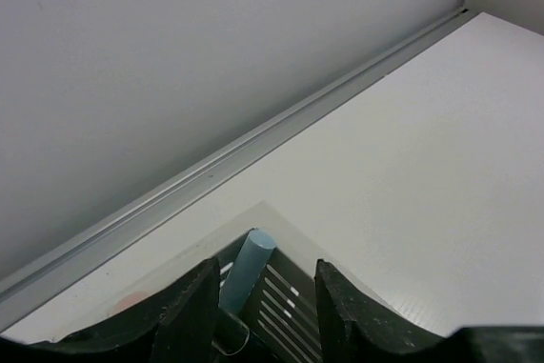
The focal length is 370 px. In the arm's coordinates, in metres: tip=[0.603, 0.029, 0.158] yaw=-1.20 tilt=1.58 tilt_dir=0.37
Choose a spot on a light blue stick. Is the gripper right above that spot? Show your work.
Light blue stick: pixel (257, 249)
Where the gripper would land: (265, 322)
Gap right in the picture ≈ -0.004 m
Gap up in the picture ≈ 0.014 m
Picture right, in the arm's axes = (cos(yaw), sin(yaw)) = (cos(-1.20), sin(-1.20)) = (0.362, -0.932)
Picture up, in the arm's axes = (-sin(yaw), cos(yaw)) = (0.932, 0.362)
Move = gap right × picture right + gap up × picture up = -0.004 × (0.362, -0.932) + 0.014 × (0.932, 0.362) = (0.012, 0.009) m
Target = tip + move = (0.603, 0.029) + (0.012, 0.009) = (0.615, 0.038) m
Length of the move = √(0.012² + 0.009²) = 0.015 m
Lined up (within 0.02 m)? 0.015 < 0.02, so yes
